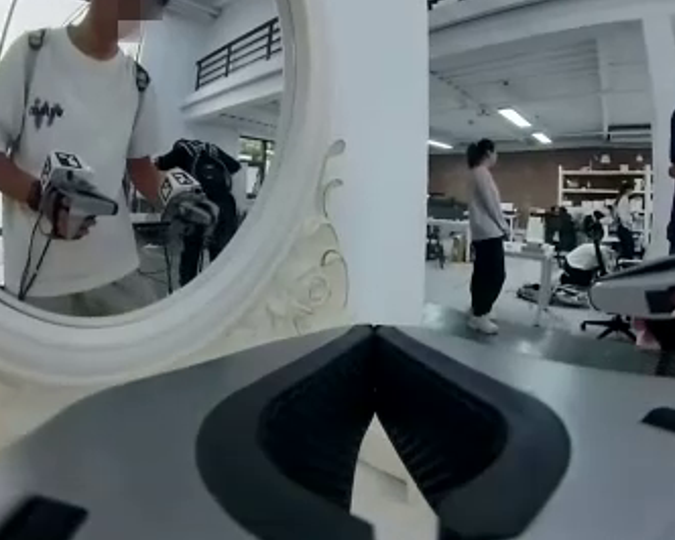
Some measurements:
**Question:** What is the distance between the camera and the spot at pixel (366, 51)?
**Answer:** It's about 45.7 centimetres away.

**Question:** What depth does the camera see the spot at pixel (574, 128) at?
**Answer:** I'd say 394.2 centimetres.

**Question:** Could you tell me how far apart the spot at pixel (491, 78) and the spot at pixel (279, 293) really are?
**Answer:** It's about 385.2 centimetres.

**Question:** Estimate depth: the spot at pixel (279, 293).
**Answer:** Depth: 43.0 centimetres.

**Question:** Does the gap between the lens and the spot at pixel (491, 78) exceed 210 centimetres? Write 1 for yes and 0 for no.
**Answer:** 1

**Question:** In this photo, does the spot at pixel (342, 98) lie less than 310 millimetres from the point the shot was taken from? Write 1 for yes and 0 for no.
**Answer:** 0

